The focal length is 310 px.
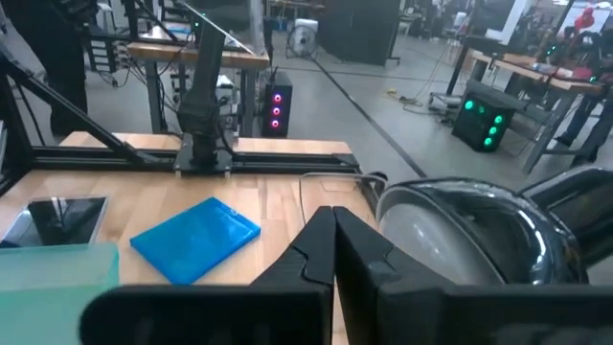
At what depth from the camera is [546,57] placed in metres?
3.10

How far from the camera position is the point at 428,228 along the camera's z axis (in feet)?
0.54

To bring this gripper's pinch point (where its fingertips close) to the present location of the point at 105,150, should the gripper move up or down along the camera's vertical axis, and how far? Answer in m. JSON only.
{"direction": "up", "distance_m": 0.064}

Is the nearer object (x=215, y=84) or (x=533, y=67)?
(x=215, y=84)

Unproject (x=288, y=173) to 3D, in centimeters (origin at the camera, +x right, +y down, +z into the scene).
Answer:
(-4.1, 0.7, 75.5)

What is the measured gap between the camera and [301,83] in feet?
14.37

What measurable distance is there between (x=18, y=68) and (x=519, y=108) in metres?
3.53

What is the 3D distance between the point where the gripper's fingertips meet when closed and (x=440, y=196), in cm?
7.4

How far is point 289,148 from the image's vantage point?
2.846 feet

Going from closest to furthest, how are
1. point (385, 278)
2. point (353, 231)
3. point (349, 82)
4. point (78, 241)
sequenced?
point (385, 278) → point (353, 231) → point (78, 241) → point (349, 82)

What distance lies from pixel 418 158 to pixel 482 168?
612 millimetres

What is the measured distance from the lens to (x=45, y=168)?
64.4 centimetres

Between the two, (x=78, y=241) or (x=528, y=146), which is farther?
(x=528, y=146)

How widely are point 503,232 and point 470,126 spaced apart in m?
3.60

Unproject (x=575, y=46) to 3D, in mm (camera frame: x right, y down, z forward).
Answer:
(2567, -1182, 2936)

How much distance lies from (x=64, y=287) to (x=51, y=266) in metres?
0.04

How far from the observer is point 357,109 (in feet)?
12.46

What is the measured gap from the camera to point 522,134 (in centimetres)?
325.5

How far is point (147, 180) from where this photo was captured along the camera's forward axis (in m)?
0.66

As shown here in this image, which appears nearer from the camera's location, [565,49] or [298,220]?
[298,220]

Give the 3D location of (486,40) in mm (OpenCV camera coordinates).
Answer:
(2040, -1469, 3485)

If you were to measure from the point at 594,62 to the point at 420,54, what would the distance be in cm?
286.9

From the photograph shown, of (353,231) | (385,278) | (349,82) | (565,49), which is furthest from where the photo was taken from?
(349,82)

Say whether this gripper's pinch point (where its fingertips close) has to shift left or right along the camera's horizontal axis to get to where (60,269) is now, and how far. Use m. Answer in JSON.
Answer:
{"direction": "left", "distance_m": 0.341}

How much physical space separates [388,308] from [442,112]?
4.32 m

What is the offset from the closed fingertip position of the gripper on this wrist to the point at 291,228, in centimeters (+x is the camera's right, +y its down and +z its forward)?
(-3.7, 9.1, 48.5)

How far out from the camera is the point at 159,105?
6.099ft
